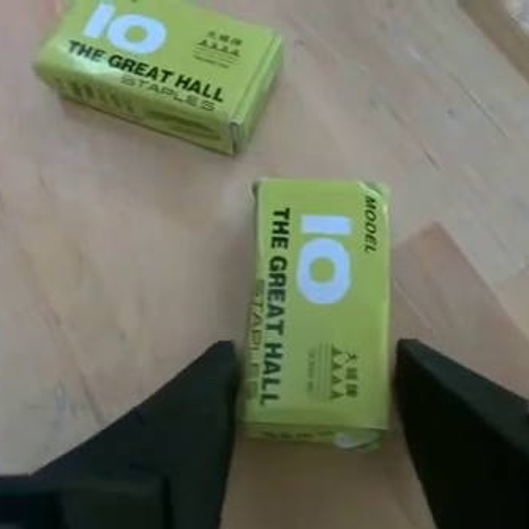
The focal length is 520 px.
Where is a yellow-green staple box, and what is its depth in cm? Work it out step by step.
Location: (160, 62)
Edge pixels: (55, 26), (265, 96)
Size in pixels = √((265 - 55)² + (96 - 26)²) = 221 px
Actual size ≈ 5.3 cm
Depth = focal length × actual size / size in pixels = 520 × 5.3 / 221 = 12.5 cm
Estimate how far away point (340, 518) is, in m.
0.10
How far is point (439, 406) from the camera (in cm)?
8.4
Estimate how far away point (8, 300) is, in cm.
11.6
